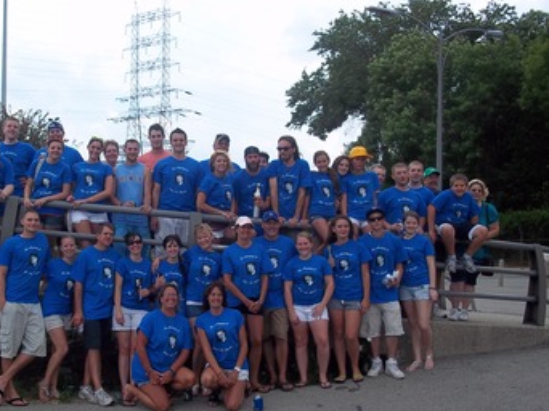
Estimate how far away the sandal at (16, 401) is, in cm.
700.0
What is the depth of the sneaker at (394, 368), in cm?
780.0
